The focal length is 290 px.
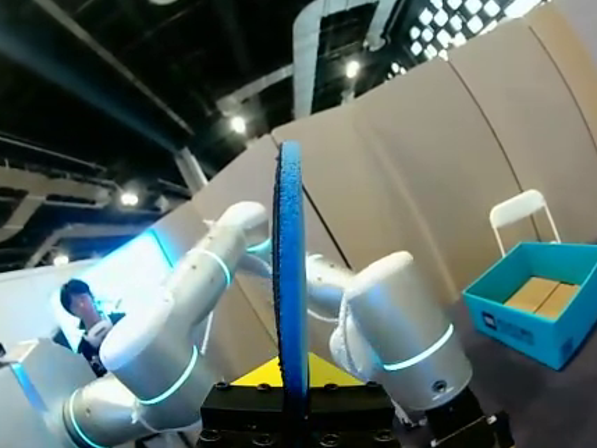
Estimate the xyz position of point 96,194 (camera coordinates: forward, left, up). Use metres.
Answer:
(4.765, 3.956, 0.669)

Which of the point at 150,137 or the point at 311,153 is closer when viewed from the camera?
the point at 311,153

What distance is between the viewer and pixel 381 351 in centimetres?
29.3

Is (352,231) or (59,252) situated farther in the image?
(59,252)

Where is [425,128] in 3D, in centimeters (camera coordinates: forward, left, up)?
(181.9, -86.7, 67.2)

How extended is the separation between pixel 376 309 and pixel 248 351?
1972 millimetres

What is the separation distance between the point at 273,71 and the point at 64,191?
15.340 feet

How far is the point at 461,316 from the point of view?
859mm

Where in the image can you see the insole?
(288,295)

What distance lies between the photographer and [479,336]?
698mm

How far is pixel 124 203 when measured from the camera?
17.655 ft

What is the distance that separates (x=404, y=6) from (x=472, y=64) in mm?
4253

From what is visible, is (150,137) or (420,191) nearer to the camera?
(420,191)

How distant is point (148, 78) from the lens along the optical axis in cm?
372.7

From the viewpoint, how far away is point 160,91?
4.156 metres

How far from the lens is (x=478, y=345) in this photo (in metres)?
0.665

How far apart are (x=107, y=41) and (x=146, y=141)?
2.558 m

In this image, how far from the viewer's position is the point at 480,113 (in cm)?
168.0
